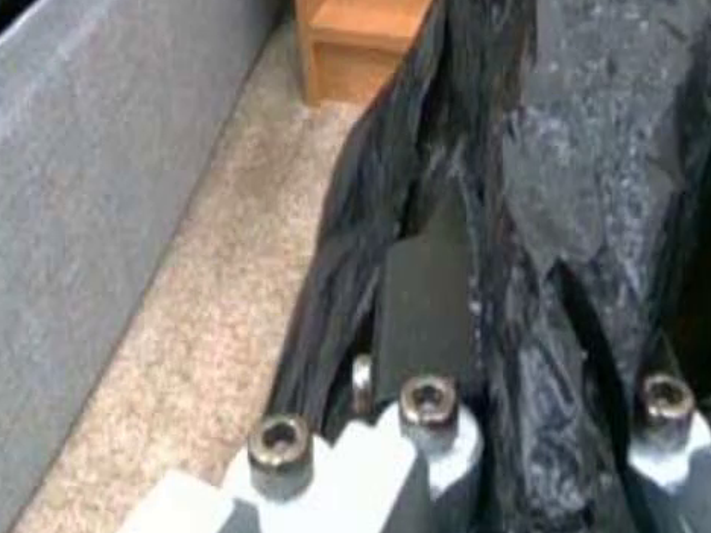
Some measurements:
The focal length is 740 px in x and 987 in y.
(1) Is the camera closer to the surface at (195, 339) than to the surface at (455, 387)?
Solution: No
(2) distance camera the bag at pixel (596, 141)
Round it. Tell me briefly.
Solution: It's about 4 in away.
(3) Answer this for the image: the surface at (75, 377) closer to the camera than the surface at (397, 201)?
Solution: No
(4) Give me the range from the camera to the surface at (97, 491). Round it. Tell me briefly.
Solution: 20 in, roughly.
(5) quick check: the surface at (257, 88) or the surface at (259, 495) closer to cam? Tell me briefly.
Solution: That would be the surface at (259, 495).
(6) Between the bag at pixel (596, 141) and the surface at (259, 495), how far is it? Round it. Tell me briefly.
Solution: About 2 in.
